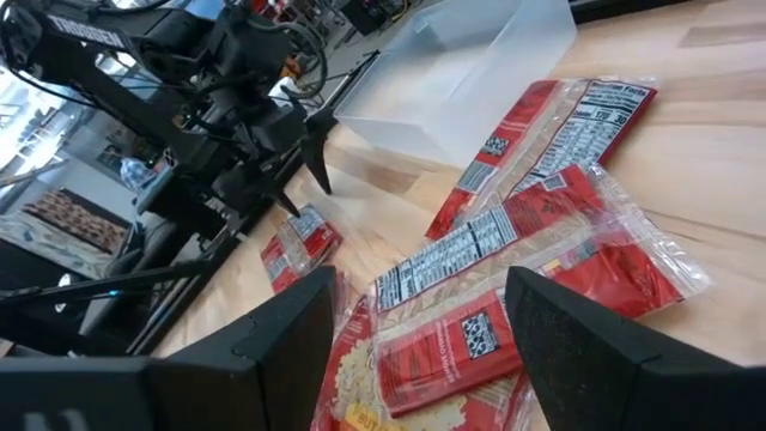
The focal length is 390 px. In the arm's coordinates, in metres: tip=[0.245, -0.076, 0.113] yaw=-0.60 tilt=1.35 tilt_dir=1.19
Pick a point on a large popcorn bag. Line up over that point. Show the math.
Large popcorn bag: pixel (487, 408)
Where the gripper would land: (610, 430)
Gap right in the image ≈ -0.052 m
Gap up in the image ≈ 0.024 m
Image right, in the arm's axes = (cos(yaw), sin(yaw)) = (cos(-0.60), sin(-0.60)) = (0.825, -0.565)
Image up, in the arm's axes = (-sin(yaw), cos(yaw)) = (0.565, 0.825)
Move = gap right · image right + gap up · image up = -0.052 · (0.825, -0.565) + 0.024 · (0.565, 0.825) = (-0.029, 0.049) m
Goal = tip + move = (0.245, -0.076) + (-0.029, 0.049) = (0.216, -0.027) m
Distance to move = √((-0.029)² + 0.049²) = 0.057 m
Lined up already (within 0.02 m)? 0.057 ≥ 0.02, so no
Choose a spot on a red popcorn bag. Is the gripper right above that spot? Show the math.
Red popcorn bag: pixel (570, 120)
Where the gripper would land: (610, 430)
Gap right in the image ≈ 0.066 m, ignoring height (the point only appears left of the landing spot because of the viewpoint)
Gap up in the image ≈ 0.193 m
Image right, in the arm's axes = (cos(yaw), sin(yaw)) = (cos(-0.60), sin(-0.60)) = (0.825, -0.565)
Image up, in the arm's axes = (-sin(yaw), cos(yaw)) = (0.565, 0.825)
Move = gap right · image right + gap up · image up = 0.066 · (0.825, -0.565) + 0.193 · (0.565, 0.825) = (0.163, 0.122) m
Goal = tip + move = (0.245, -0.076) + (0.163, 0.122) = (0.408, 0.046) m
Distance to move = √(0.163² + 0.122²) = 0.204 m
Lined up (within 0.02 m)? 0.204 ≥ 0.02, so no
